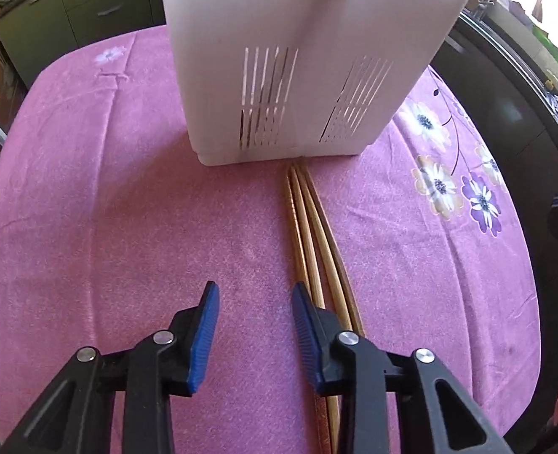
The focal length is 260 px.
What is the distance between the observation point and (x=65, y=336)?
113 mm

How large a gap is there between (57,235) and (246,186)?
0.144 m

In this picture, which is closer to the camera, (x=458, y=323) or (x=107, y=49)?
(x=458, y=323)

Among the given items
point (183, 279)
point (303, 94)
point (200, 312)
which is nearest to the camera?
point (200, 312)

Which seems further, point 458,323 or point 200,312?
point 458,323

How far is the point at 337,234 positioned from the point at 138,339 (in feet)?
0.462

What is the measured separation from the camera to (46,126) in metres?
0.164

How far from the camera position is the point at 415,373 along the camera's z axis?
0.063 meters

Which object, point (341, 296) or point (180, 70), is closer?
point (180, 70)

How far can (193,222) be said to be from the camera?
156 millimetres

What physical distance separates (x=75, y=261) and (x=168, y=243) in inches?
2.76

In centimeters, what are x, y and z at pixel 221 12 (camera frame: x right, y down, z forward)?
(-1.9, -7.8, 6.8)

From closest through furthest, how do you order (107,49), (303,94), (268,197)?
(303,94) < (268,197) < (107,49)

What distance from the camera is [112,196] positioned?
0.499 feet

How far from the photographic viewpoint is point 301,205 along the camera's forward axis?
0.167m

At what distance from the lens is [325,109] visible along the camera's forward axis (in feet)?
0.446

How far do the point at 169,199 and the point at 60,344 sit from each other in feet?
0.418

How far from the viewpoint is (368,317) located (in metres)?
0.152

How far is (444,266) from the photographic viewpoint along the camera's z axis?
0.175m

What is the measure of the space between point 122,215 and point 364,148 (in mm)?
181

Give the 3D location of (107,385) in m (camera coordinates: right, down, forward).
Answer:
(-0.053, 0.051, 0.057)

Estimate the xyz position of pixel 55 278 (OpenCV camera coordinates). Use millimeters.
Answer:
(-150, 35, 124)

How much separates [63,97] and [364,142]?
0.992 feet
